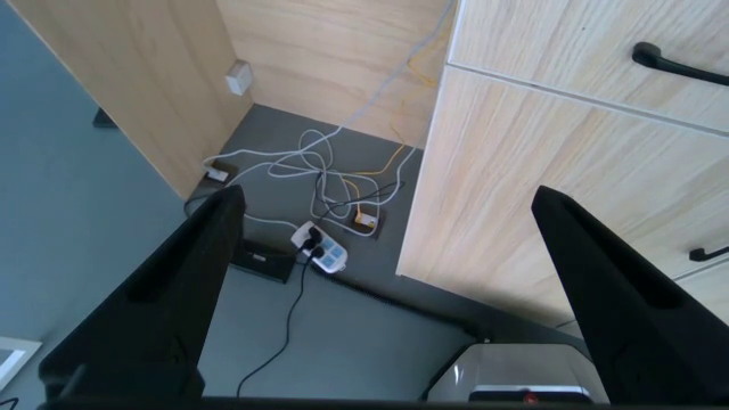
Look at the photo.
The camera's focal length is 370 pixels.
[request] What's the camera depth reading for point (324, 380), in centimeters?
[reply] 91.6 centimetres
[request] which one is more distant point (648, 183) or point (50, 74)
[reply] point (50, 74)
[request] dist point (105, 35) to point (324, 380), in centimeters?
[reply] 88.9 centimetres
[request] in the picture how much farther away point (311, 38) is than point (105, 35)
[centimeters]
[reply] 23.5 centimetres
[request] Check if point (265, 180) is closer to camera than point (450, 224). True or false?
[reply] false
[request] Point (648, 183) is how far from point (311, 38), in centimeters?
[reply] 83.6 centimetres
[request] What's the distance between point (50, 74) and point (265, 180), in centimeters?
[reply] 90.6 centimetres
